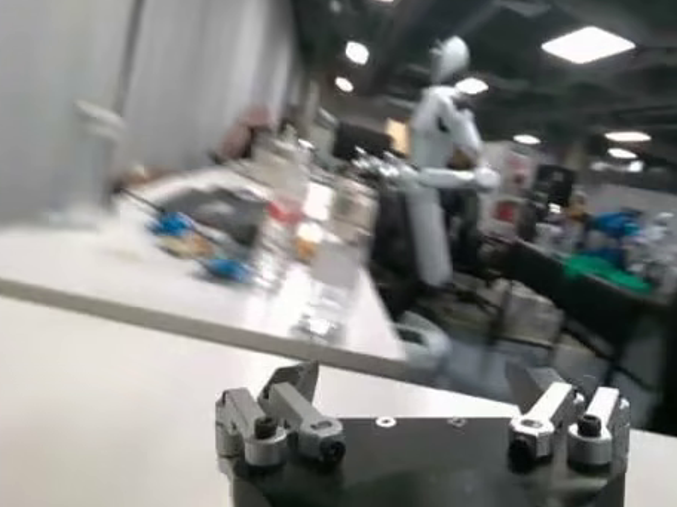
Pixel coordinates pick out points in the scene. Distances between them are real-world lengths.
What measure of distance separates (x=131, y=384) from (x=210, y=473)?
134 millimetres

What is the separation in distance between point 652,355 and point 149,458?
2.206 metres

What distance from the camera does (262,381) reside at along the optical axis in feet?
1.684

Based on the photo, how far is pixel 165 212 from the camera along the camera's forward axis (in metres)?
1.103

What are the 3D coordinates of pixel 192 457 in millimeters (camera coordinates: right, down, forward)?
(-111, 156, 385)

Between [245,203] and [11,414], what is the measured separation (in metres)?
1.133

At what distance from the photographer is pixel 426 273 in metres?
2.243

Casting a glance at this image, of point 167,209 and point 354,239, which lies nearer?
point 354,239

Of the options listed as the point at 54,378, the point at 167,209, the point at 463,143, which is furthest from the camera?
the point at 463,143

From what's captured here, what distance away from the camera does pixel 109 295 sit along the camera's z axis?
63.1cm

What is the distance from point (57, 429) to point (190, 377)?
0.421 ft

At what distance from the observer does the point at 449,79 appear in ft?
7.001

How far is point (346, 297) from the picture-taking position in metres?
0.654

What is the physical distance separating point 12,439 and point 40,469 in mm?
40

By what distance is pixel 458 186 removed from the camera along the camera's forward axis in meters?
2.002

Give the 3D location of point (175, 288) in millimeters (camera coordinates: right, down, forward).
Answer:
(-226, 49, 711)

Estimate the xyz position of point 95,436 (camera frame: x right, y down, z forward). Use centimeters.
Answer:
(-18.1, 13.8, 38.4)

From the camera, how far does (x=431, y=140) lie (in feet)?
6.819

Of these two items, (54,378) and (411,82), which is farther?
(411,82)

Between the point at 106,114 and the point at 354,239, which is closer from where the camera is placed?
the point at 354,239

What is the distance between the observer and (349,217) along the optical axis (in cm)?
62.8

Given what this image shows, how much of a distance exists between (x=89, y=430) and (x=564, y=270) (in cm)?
234.7

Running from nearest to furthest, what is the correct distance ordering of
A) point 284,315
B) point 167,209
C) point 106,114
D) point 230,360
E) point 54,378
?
point 54,378 → point 230,360 → point 284,315 → point 106,114 → point 167,209
